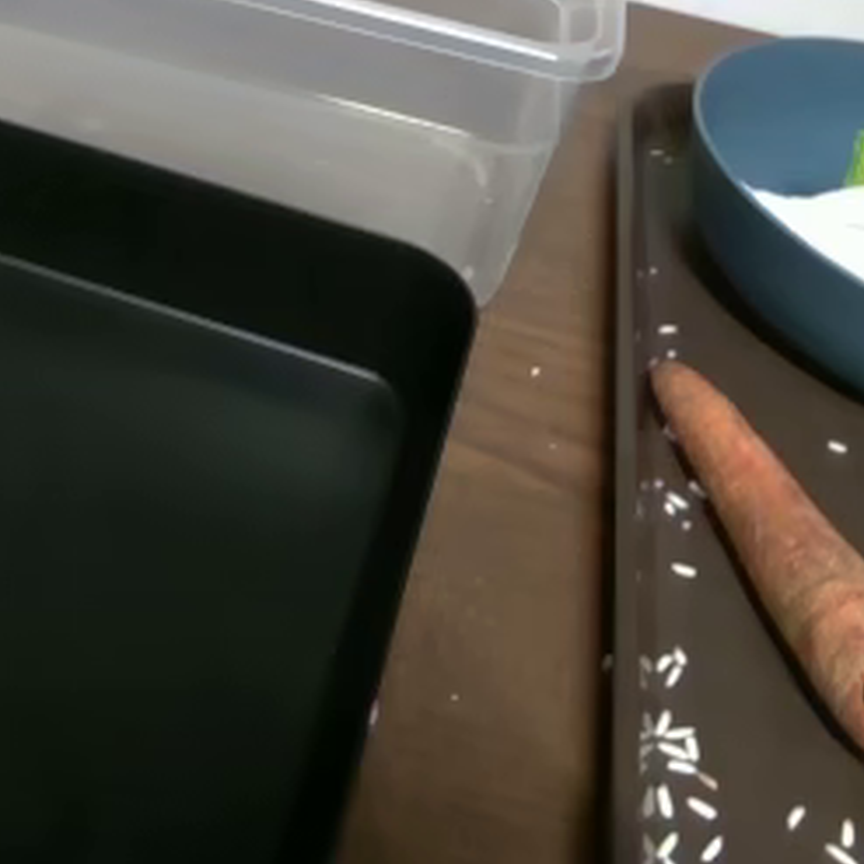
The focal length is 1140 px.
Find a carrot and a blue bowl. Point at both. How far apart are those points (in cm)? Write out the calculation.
Carrot: pixel (830, 603), depth: about 26.0 cm
Blue bowl: pixel (792, 96), depth: about 44.1 cm
Difference across the image: about 15.8 cm
Depth difference = 44.1 - 26.0 = 18.1 cm
Straight-line distance = sqrt(difference across the image^2 + depth difference^2) = sqrt(15.8^2 + 18.1^2) = 24.0 cm
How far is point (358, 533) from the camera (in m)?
0.280
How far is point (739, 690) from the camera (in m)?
0.262
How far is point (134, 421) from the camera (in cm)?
29.5
